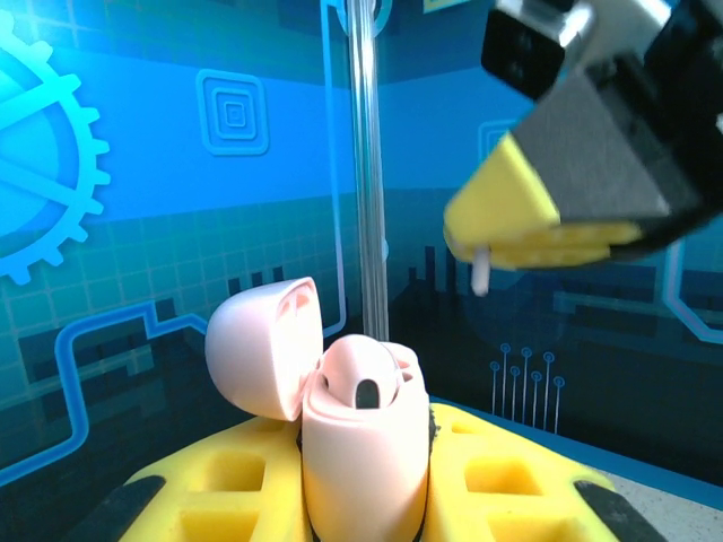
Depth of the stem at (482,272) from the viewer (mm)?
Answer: 172 mm
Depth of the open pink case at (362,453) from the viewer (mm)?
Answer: 60 mm
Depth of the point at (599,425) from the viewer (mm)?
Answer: 688 mm
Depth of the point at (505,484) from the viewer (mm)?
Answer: 68 mm
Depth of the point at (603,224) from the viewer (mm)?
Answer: 140 mm
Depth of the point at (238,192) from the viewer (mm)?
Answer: 659 mm
